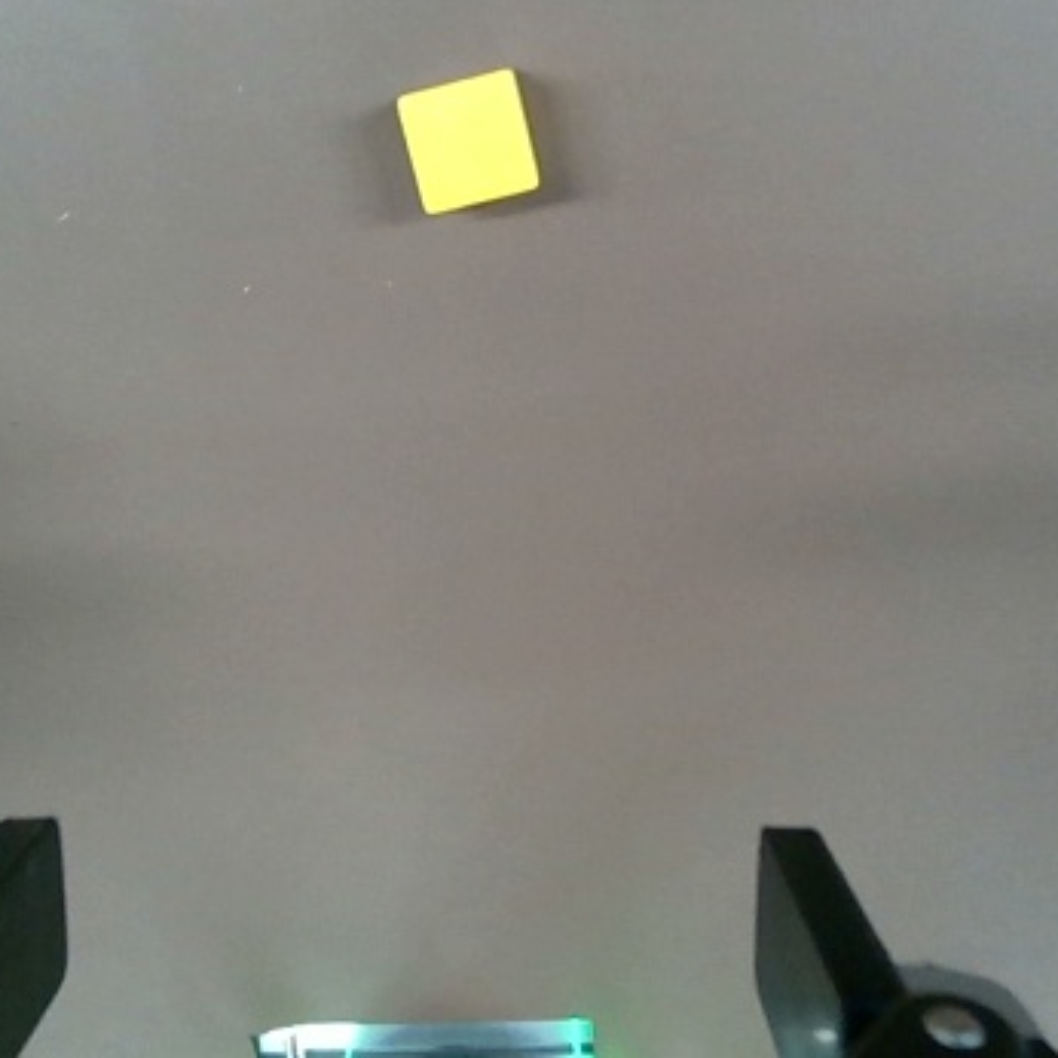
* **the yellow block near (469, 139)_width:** 4.9 cm
